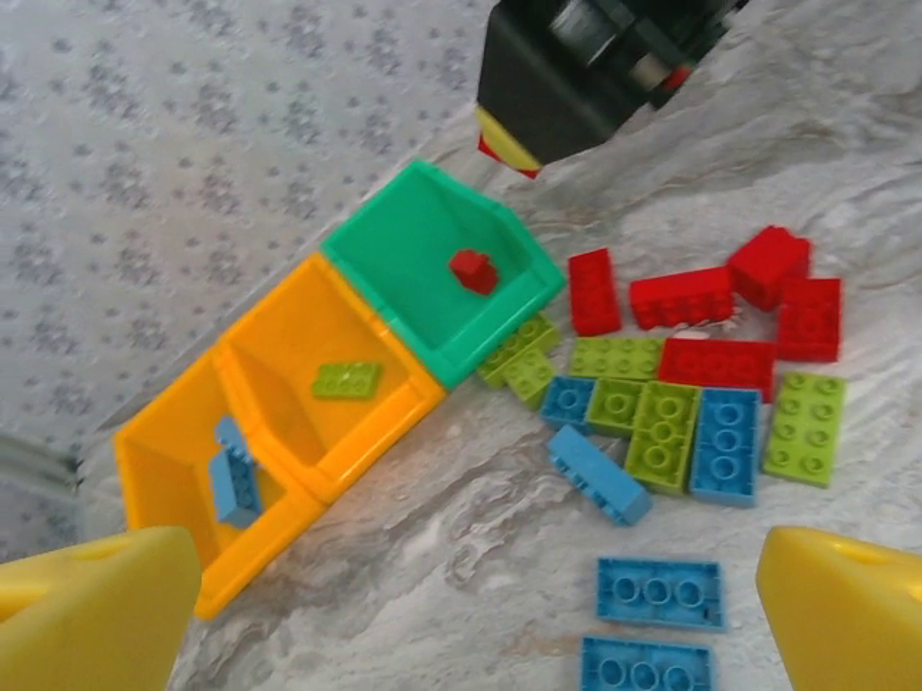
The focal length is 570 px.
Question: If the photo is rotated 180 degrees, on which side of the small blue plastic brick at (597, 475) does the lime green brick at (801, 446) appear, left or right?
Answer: left

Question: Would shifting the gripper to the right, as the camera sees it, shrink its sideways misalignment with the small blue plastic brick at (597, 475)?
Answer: yes

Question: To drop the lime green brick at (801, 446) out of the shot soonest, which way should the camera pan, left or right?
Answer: left

